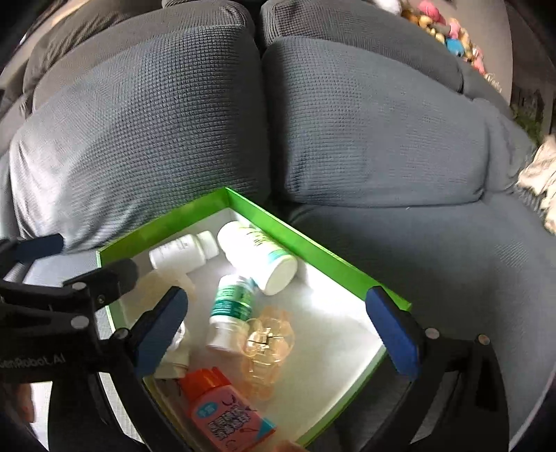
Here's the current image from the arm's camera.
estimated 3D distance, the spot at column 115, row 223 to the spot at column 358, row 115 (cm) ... 43
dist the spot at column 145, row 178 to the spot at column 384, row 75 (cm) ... 43
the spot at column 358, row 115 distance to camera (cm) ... 30
